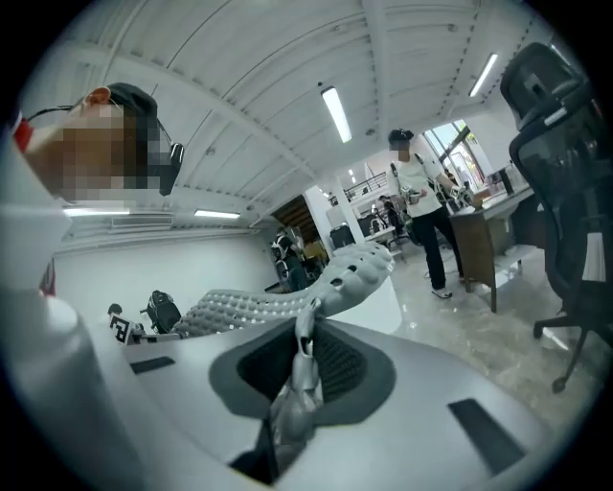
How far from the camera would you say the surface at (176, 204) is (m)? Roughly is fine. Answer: 2.6 m.
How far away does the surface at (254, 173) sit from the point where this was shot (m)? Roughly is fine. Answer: 3.5 m.
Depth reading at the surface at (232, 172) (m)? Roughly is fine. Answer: 3.0 m.
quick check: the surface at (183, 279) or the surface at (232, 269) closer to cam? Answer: The surface at (183, 279).
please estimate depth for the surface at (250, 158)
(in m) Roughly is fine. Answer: 2.9 m.
